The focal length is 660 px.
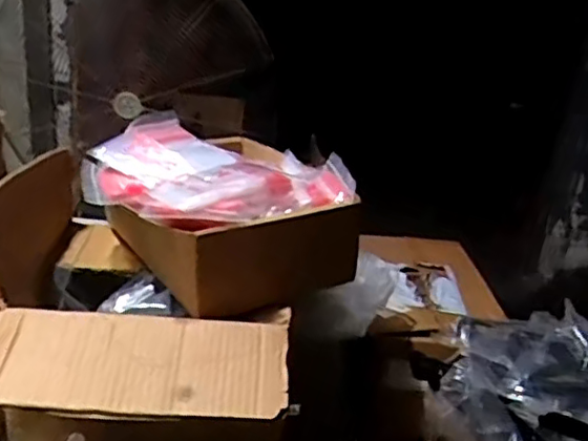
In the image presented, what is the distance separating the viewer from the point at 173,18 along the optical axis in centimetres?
170.6

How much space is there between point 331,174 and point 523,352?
491 millimetres

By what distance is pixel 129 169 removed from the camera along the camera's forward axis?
758 mm

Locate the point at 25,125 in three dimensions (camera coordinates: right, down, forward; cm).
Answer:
(-91.5, -32.4, 224.0)

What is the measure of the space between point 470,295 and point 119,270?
1.144 metres

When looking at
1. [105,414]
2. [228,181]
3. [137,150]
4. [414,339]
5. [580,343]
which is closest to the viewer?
[105,414]

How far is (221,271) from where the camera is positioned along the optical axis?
67.3cm

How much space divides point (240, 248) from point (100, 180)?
20.4cm

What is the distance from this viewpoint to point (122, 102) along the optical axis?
1.611 m

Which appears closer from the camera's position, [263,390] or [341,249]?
[263,390]

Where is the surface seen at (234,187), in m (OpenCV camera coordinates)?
(-0.062, -0.034, 0.683)

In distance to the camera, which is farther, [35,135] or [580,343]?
[35,135]

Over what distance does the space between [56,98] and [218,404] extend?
5.949ft

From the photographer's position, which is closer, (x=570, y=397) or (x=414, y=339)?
(x=570, y=397)

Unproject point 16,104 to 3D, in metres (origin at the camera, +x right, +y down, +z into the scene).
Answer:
(-0.935, -0.391, 2.213)

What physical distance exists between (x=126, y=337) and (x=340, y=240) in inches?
10.05

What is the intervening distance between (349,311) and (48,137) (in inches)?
62.68

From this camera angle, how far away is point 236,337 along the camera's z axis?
659 millimetres

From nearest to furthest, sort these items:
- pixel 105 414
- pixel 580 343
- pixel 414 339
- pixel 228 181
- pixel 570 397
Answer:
pixel 105 414, pixel 228 181, pixel 570 397, pixel 580 343, pixel 414 339

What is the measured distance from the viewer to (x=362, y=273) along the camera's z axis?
3.790 feet

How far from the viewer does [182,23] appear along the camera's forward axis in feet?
5.583

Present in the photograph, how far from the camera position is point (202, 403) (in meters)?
0.593

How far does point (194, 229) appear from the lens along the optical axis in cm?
64.8
